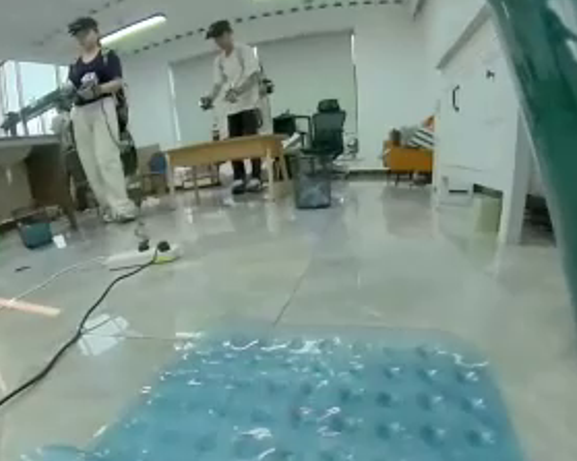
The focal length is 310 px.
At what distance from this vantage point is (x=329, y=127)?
14.728 ft

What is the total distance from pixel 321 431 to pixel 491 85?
3.918 feet

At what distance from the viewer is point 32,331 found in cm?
52.1

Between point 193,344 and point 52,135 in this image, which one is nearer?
point 193,344

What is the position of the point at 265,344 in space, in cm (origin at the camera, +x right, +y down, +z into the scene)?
(-3.2, 14.9, 39.6)

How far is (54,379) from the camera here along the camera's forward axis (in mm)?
356

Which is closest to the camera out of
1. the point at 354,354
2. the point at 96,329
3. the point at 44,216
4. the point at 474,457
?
the point at 474,457

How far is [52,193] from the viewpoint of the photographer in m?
2.361

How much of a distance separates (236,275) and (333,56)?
5156 millimetres

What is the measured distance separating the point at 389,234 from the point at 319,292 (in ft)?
1.773

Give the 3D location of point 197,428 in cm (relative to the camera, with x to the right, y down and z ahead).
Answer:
(-9.2, 18.5, 25.3)

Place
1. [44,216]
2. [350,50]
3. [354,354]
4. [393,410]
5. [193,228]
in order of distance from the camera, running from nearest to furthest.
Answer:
[393,410], [354,354], [193,228], [44,216], [350,50]

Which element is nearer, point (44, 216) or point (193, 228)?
point (193, 228)

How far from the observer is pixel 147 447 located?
0.758ft

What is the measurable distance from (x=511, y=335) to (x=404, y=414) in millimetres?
244

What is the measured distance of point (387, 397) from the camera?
0.269 meters

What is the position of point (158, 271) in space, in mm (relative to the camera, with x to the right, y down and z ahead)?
(-351, 99, 813)

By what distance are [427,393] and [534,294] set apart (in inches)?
15.80

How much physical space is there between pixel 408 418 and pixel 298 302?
1.015ft

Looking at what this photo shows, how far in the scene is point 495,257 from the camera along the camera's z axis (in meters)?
0.723

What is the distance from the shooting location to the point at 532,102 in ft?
1.203

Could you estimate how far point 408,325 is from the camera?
413 mm

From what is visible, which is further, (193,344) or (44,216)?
(44,216)
